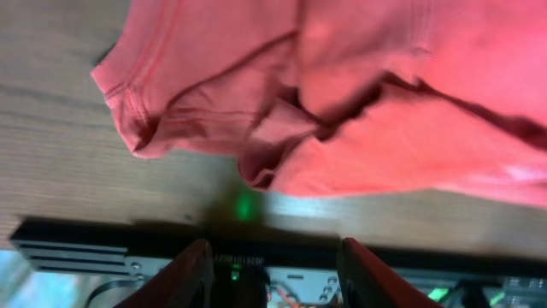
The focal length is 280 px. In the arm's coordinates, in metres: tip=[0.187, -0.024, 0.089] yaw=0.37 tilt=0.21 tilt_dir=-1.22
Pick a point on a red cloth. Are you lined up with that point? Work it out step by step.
Red cloth: at (413, 114)
Where the gripper would land: (275, 125)
Offset right in the image: about 0.072 m
Offset up in the image: about 0.014 m
Image right, in the arm's axes = (cos(yaw), sin(yaw)) = (cos(0.37), sin(0.37)) = (0.932, 0.362)
Image up, in the arm's axes = (-sin(yaw), cos(yaw)) = (-0.362, 0.932)
Move = offset right * image right + offset up * image up = 0.072 * (0.932, 0.362) + 0.014 * (-0.362, 0.932) = (0.062, 0.039) m
Target = tip + move = (0.187, -0.024) + (0.062, 0.039) = (0.249, 0.015) m
Length of the move = sqrt(0.062^2 + 0.039^2) = 0.073 m
Lined up (within 0.02 m)? 0.073 >= 0.02, so no
